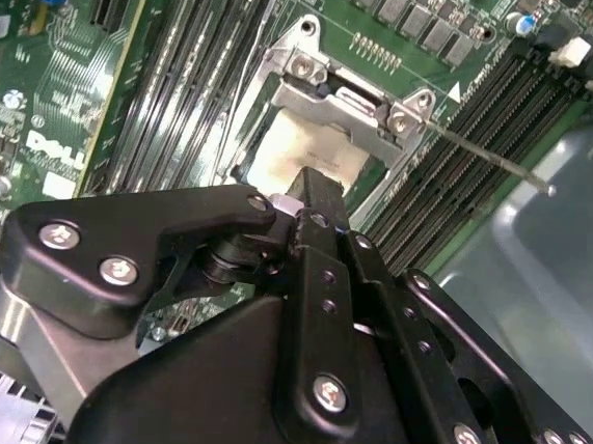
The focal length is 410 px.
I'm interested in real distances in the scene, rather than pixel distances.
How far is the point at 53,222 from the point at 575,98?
19.2 cm

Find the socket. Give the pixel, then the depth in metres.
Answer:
[334,102], 0.157 metres

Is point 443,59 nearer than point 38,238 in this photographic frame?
No

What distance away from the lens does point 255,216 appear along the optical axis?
4.37 inches

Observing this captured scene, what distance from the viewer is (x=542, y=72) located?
16.4 cm

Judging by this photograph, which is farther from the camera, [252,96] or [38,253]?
[252,96]

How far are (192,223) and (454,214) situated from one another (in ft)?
0.478

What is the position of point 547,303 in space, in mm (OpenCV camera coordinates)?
(96, 31, 158)

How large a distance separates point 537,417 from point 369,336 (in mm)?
39

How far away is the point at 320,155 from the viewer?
0.176 metres

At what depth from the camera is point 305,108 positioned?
0.160 meters

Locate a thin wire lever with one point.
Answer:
(486,151)

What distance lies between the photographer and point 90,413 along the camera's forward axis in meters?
0.054

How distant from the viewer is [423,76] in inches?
6.60

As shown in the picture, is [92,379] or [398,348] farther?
[398,348]

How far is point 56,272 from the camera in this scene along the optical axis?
65 millimetres

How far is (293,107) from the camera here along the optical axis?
0.160 meters

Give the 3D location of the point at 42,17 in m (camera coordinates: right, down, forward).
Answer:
(-0.093, -0.075, 0.145)

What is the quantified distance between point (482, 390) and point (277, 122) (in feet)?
0.387

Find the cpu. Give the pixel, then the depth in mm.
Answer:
(286, 154), 175 mm
